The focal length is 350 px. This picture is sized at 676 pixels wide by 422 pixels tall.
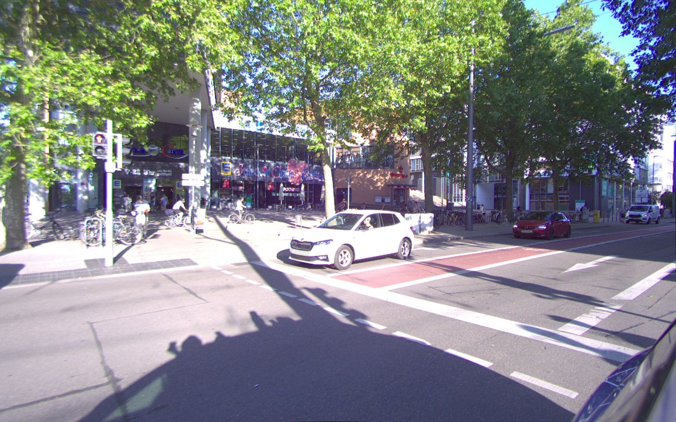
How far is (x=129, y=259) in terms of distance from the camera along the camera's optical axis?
9.47 metres

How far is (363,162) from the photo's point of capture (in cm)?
5071

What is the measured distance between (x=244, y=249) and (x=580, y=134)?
120 feet

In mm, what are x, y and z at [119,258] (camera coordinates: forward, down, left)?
(9447, 1346, 5778)

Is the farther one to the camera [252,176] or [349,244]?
[252,176]

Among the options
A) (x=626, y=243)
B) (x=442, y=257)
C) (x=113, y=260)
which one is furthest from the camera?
(x=626, y=243)

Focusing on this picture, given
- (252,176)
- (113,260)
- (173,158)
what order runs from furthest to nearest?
(252,176), (173,158), (113,260)

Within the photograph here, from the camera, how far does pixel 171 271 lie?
330 inches

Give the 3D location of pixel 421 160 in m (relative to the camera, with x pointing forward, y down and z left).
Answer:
(23.94, -3.06, -6.02)

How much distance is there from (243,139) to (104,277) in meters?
37.6

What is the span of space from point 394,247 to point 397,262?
59 centimetres

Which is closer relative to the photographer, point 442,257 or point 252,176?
point 442,257

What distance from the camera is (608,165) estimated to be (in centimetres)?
3868

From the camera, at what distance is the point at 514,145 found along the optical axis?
30.6m

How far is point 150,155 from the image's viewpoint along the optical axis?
34.5 m

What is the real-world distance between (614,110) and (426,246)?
3211 cm

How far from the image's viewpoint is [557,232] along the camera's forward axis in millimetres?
17690

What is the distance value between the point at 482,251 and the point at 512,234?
29.5 ft

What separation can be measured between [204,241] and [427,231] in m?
11.0

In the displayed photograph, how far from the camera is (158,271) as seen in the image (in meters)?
8.35

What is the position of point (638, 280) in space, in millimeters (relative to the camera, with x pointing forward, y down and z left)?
(7092, 1426, -6183)

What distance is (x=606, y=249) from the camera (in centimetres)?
1245

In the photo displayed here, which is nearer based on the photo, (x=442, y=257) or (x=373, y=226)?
(x=373, y=226)
